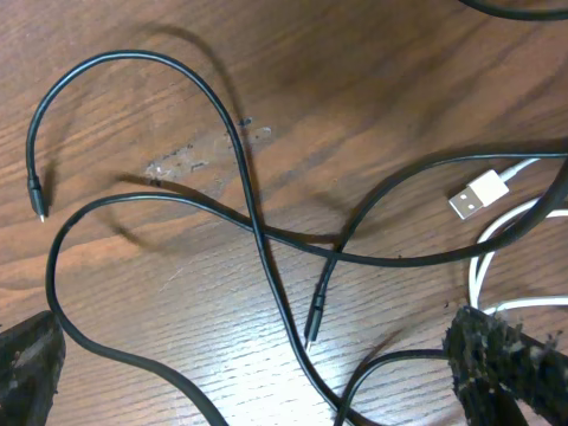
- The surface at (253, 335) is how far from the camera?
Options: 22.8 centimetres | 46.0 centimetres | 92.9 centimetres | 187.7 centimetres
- 22.8 centimetres
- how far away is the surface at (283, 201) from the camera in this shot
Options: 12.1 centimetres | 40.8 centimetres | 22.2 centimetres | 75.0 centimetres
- 22.2 centimetres
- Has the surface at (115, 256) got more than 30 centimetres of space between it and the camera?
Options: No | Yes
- No
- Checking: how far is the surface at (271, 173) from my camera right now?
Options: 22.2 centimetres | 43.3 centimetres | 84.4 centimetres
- 22.2 centimetres
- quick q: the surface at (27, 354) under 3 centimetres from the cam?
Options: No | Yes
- No
